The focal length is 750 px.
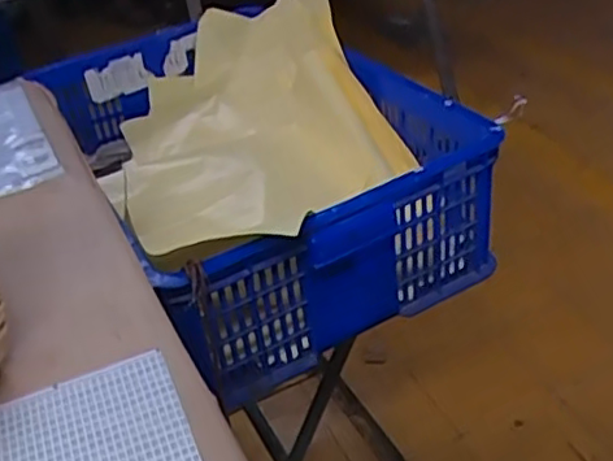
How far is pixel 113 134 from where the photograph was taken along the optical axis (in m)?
1.221

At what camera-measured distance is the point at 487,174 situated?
2.680 ft

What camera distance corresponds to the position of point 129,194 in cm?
94.1

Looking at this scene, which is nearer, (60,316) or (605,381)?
(60,316)

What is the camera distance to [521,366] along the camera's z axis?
4.823ft

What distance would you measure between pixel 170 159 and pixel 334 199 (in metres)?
0.241

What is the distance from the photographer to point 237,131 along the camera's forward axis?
1.129 meters

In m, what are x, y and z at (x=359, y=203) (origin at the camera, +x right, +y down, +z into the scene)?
(0.051, -0.026, 0.729)

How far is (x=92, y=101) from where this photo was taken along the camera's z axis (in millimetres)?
1251

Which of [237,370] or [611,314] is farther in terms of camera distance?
[611,314]

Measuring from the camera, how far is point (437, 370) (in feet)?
4.840

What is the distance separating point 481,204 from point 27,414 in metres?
0.552

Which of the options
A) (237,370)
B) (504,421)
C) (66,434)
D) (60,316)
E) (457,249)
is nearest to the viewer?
(66,434)

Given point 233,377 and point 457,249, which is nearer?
point 233,377

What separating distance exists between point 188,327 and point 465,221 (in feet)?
1.119

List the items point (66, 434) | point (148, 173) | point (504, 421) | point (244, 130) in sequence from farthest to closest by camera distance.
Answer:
point (504, 421) > point (244, 130) > point (148, 173) > point (66, 434)

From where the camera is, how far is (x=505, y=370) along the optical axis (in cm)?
147.0

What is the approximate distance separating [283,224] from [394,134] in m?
0.190

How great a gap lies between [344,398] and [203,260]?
826 millimetres

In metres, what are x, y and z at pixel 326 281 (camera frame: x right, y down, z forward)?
(0.020, 0.051, 0.750)

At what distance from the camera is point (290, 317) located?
0.793m

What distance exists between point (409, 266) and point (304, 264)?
0.152 metres

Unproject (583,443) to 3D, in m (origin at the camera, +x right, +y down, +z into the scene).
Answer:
(0.473, 0.364, 1.294)
